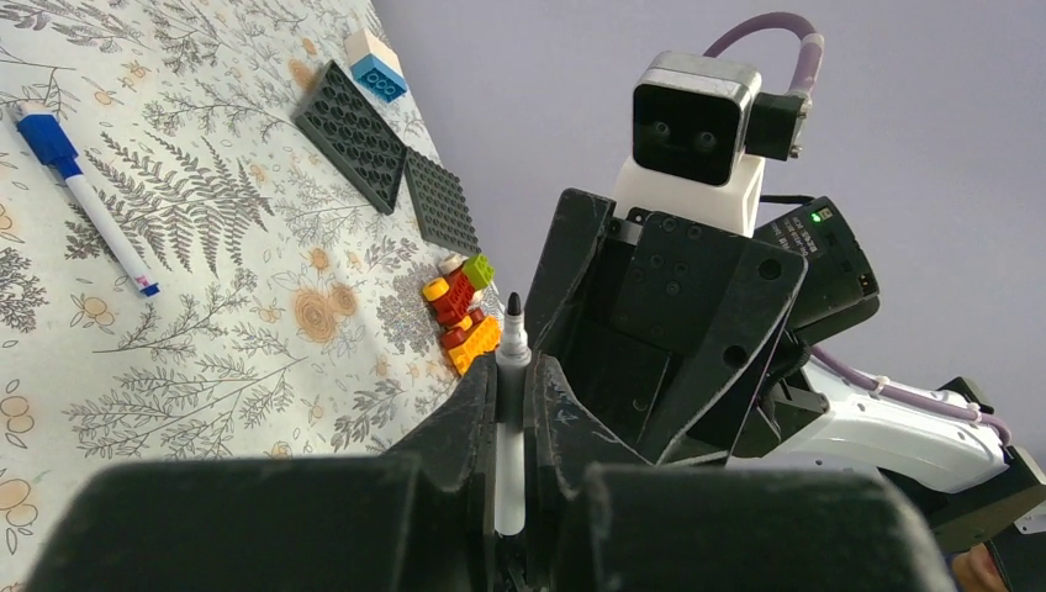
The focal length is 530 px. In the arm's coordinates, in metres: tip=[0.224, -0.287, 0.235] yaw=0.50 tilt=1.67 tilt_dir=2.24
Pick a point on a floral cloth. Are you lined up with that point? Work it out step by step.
Floral cloth: pixel (185, 345)
Going straight down, the gripper lands at: (58, 557)
Error right in the image ≈ -0.009 m (measured parallel to the ground, though from here the point appears right of the landing spot)
Error up in the image ≈ 0.118 m
Image right, in the arm's axes = (cos(yaw), sin(yaw)) = (cos(0.50), sin(0.50)) = (0.878, 0.479)
Image up, in the arm's axes = (-sin(yaw), cos(yaw)) = (-0.479, 0.878)
Move = error right × image right + error up × image up = -0.009 × (0.878, 0.479) + 0.118 × (-0.479, 0.878) = (-0.064, 0.099) m
New position = tip + move = (0.224, -0.287) + (-0.064, 0.099) = (0.160, -0.188) m
Distance to move = √((-0.064)² + 0.099²) = 0.118 m
Lined up (within 0.02 m)? 0.118 ≥ 0.02, so no
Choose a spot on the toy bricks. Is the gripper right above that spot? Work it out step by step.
Toy bricks: pixel (464, 310)
Going straight down, the gripper lands at: (58, 557)
Error right in the image ≈ 0.192 m
Error up in the image ≈ 0.337 m
Image right, in the arm's axes = (cos(yaw), sin(yaw)) = (cos(0.50), sin(0.50)) = (0.878, 0.479)
Image up, in the arm's axes = (-sin(yaw), cos(yaw)) = (-0.479, 0.878)
Move = error right × image right + error up × image up = 0.192 × (0.878, 0.479) + 0.337 × (-0.479, 0.878) = (0.007, 0.388) m
New position = tip + move = (0.224, -0.287) + (0.007, 0.388) = (0.231, 0.101) m
Distance to move = √(0.007² + 0.388²) = 0.388 m
Lined up (within 0.02 m)? 0.388 ≥ 0.02, so no
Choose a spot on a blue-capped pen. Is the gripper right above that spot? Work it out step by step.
Blue-capped pen: pixel (93, 204)
Going straight down, the gripper lands at: (58, 557)
Error right in the image ≈ -0.092 m (measured parallel to the ground, though from here the point appears right of the landing spot)
Error up in the image ≈ 0.146 m
Image right, in the arm's axes = (cos(yaw), sin(yaw)) = (cos(0.50), sin(0.50)) = (0.878, 0.479)
Image up, in the arm's axes = (-sin(yaw), cos(yaw)) = (-0.479, 0.878)
Move = error right × image right + error up × image up = -0.092 × (0.878, 0.479) + 0.146 × (-0.479, 0.878) = (-0.151, 0.084) m
New position = tip + move = (0.224, -0.287) + (-0.151, 0.084) = (0.073, -0.203) m
Distance to move = √((-0.151)² + 0.084²) = 0.173 m
Lined up (within 0.02 m)? 0.173 ≥ 0.02, so no
